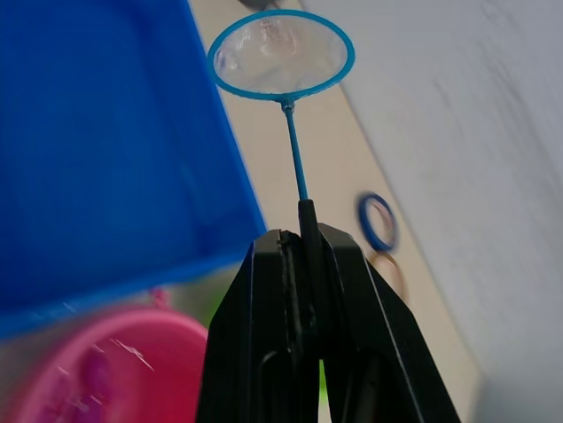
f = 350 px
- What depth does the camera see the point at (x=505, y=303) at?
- Approx. 23.8 inches
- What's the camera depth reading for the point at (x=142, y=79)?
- Approx. 11.9 inches
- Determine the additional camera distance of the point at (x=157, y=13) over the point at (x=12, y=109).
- Approx. 2.6 inches
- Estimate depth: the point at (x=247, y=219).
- Approx. 10.0 inches
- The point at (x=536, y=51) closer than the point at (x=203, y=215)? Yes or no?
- No
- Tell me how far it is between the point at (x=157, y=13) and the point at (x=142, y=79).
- Approx. 2.2 inches
